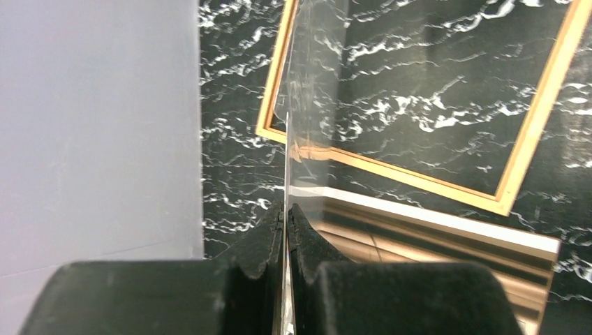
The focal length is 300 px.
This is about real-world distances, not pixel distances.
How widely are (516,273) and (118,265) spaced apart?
50.3cm

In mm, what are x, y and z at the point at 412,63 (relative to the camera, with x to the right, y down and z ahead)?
(189, -165, 464)

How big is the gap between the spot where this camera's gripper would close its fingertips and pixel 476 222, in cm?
38.3

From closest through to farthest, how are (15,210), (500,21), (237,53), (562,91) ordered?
(562,91), (500,21), (15,210), (237,53)

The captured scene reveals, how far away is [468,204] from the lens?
428 millimetres

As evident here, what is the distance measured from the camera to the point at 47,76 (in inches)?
18.71

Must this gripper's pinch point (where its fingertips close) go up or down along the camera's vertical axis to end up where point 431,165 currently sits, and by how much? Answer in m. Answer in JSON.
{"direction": "up", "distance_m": 0.025}

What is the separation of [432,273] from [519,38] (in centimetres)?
49.7

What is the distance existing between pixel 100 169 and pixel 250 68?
348 millimetres

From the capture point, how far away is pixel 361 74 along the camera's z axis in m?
0.51

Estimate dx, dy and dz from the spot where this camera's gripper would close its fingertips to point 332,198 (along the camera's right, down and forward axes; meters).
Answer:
(0.077, 0.032, 0.388)

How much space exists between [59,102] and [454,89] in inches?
24.38

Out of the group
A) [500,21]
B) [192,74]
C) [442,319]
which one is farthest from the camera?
[192,74]

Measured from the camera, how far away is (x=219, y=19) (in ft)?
2.22

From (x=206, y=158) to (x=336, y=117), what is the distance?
13.10 inches

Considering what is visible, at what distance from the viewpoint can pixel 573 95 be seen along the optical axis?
0.37 m

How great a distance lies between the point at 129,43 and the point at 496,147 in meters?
0.66

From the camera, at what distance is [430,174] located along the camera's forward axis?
456 mm

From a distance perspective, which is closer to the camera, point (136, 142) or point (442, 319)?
point (442, 319)

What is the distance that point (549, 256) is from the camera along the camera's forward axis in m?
0.38

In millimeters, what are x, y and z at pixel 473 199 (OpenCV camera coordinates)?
(254, 40, 414)

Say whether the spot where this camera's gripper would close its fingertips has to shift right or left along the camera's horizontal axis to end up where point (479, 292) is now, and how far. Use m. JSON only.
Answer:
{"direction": "right", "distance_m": 0.022}

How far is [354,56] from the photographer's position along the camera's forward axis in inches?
20.22

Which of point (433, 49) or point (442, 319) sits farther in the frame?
point (433, 49)

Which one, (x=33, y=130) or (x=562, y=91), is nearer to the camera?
(x=562, y=91)

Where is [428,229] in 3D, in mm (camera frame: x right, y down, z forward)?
(209, 89, 455)

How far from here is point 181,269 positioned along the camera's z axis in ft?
0.11
